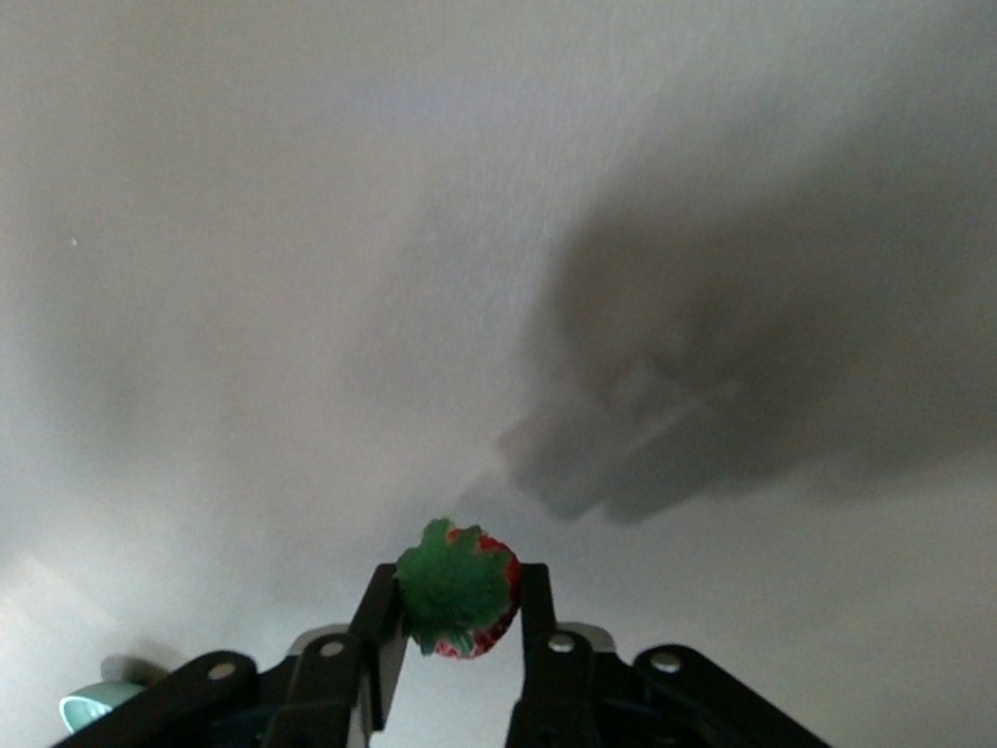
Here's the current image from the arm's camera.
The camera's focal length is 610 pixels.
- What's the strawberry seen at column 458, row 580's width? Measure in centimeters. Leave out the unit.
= 2.8
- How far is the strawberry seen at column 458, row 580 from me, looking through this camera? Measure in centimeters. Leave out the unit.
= 14.0
